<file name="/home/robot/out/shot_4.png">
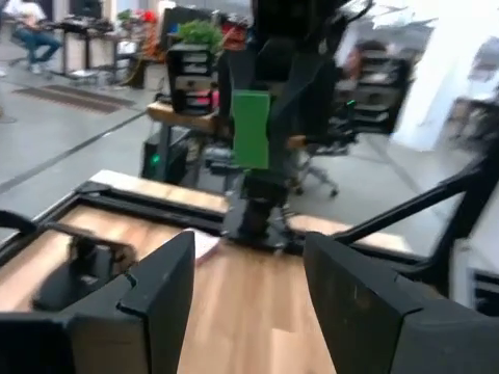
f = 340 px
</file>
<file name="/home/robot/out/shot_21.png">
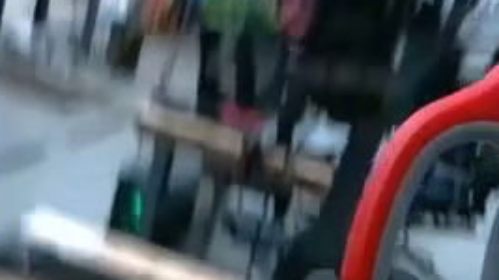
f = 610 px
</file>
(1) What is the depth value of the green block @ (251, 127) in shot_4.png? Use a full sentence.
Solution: Seen from the camera, the green block @ (251, 127) in shot_4.png lies at a depth of 0.20 meters.
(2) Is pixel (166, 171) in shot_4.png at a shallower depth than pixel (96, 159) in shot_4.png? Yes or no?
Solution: yes
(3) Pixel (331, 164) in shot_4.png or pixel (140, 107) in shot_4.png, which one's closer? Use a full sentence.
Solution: In the depth comparison of pixel (140, 107) in shot_4.png and pixel (331, 164) in shot_4.png, the closer one is pixel (331, 164) in shot_4.png.
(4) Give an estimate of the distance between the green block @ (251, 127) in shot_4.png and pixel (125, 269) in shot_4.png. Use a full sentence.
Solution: Pixel (125, 269) in shot_4.png lies at a distance from the green block @ (251, 127) in shot_4.png of about 0.40 meters.
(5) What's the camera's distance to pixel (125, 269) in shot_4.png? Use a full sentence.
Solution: From where the picture was taken, pixel (125, 269) in shot_4.png is about 0.50 meters away.
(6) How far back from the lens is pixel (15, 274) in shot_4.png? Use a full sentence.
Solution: The camera sees pixel (15, 274) in shot_4.png at a depth of 0.46 meters.
